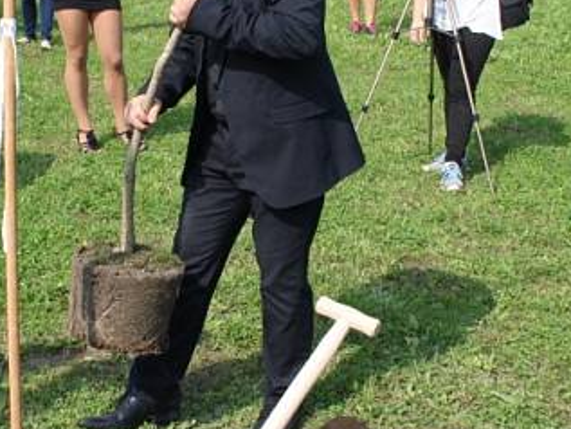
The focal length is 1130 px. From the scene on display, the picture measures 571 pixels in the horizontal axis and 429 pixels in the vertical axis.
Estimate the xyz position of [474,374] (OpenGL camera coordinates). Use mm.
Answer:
(771, -653, -4725)

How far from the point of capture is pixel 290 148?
12.4 ft

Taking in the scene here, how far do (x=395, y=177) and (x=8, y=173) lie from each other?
426 cm

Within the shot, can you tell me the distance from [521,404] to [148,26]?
906 centimetres

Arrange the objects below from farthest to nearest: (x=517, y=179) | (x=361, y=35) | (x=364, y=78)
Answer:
1. (x=361, y=35)
2. (x=364, y=78)
3. (x=517, y=179)

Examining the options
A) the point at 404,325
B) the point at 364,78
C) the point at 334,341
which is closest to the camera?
the point at 334,341

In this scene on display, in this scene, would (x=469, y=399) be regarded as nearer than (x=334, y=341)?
No

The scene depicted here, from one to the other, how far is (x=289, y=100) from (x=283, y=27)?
30 centimetres

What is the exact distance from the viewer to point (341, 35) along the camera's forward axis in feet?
39.7

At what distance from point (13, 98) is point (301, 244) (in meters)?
1.15

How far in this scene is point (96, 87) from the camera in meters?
9.91

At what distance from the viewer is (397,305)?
535 centimetres

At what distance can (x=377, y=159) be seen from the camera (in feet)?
25.4

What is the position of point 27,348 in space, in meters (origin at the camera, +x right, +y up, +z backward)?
(-1.12, -0.59, -4.87)

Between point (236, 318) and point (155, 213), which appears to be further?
point (155, 213)

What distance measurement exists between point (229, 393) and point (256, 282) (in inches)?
46.4

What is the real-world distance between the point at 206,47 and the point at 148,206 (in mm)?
2857

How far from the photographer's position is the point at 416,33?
7.38 m

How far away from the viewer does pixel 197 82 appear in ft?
13.1

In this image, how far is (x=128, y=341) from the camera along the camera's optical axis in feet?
12.0

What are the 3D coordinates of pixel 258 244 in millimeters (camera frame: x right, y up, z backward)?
(-97, -104, -3993)

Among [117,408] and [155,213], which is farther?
[155,213]

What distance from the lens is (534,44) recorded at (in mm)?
11808
